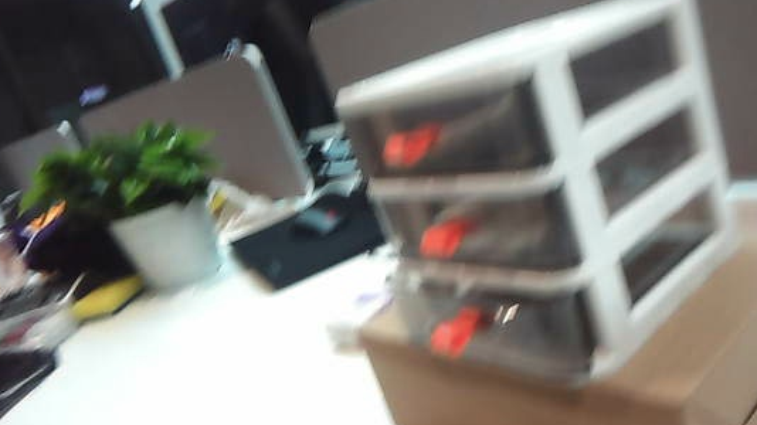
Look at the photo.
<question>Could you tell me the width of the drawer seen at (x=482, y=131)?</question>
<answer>around 3.5cm</answer>
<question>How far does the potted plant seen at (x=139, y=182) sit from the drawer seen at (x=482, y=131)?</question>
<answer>around 87.0cm</answer>
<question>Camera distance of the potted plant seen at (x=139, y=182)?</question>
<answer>around 100.6cm</answer>
